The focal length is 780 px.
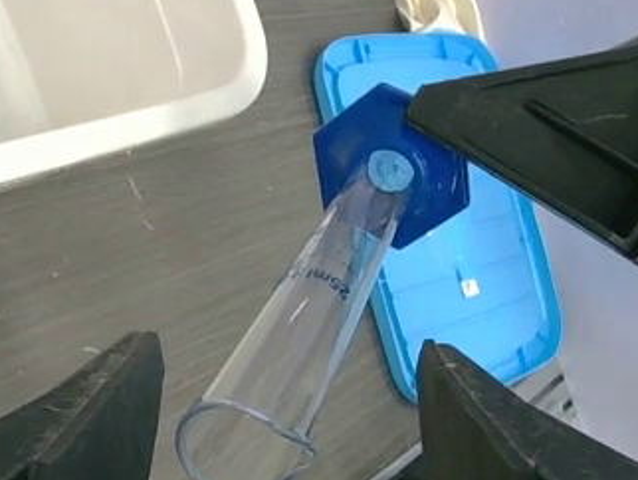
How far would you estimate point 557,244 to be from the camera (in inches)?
32.16

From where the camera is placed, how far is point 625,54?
0.238m

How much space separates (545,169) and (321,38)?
18.99 inches

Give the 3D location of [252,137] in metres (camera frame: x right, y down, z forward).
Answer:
(-0.052, -0.079, 0.608)

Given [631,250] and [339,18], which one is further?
[339,18]

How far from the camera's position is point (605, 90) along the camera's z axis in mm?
243

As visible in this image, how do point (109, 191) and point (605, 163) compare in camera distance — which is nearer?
point (605, 163)

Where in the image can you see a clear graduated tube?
(310, 324)

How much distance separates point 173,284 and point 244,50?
0.206 metres

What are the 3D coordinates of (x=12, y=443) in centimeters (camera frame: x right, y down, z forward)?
(-3.6, 2.4, 9.0)

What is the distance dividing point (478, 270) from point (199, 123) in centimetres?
46.1

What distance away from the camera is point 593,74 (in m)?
0.243

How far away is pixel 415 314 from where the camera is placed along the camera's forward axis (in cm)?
67.7

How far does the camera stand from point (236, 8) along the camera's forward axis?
0.370 meters

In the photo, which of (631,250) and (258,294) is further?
(258,294)

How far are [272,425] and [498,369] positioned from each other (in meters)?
0.643

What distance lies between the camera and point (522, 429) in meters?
0.098

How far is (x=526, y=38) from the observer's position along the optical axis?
0.784m
